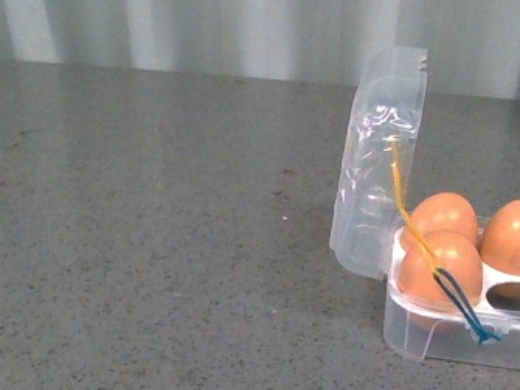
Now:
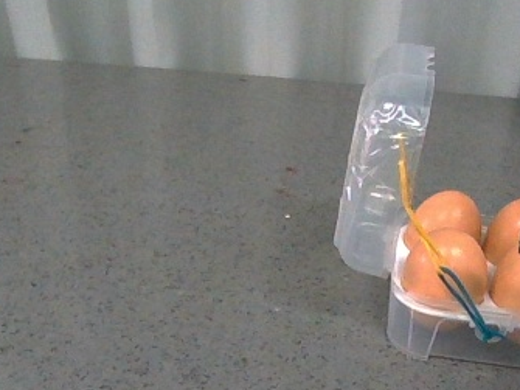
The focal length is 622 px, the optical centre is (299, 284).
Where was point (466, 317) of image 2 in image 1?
[461, 319]
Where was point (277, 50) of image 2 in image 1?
[275, 52]
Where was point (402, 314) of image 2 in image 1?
[399, 316]
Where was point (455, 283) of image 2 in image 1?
[451, 284]
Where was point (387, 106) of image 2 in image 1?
[379, 108]
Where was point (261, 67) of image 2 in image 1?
[259, 69]
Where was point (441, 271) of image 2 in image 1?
[437, 272]
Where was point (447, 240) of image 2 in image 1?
[443, 241]
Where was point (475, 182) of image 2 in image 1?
[472, 184]
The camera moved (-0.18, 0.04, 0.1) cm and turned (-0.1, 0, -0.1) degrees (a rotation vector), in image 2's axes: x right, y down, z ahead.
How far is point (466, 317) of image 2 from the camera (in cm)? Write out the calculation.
In image 1: (461, 319)
Lens distortion: small
Corrected for the turn = (461, 319) rotated by (0.1, 0, 0.1) degrees = (461, 318)
Shift in x = 461 - 466 = -5 px, too small to triangulate
Depth by eye ~ 29.5 cm
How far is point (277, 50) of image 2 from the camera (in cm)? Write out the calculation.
In image 1: (275, 52)
Lens distortion: small
Corrected for the turn = (275, 52) rotated by (0.1, 0, 0.1) degrees = (275, 51)
Shift in x = 275 - 277 = -2 px, too small to triangulate
Depth by eye ~ 75.0 cm
